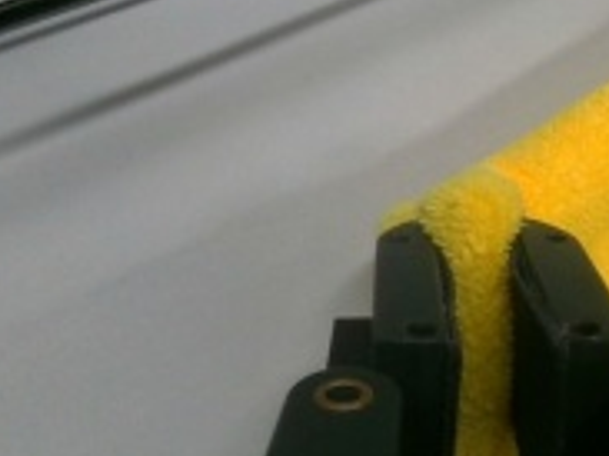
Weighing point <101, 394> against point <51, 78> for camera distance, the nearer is point <101, 394>.
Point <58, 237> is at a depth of 129 millimetres.
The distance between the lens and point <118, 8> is 151 millimetres.
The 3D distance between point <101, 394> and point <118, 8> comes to 77 millimetres.
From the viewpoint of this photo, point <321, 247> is 134 millimetres away.
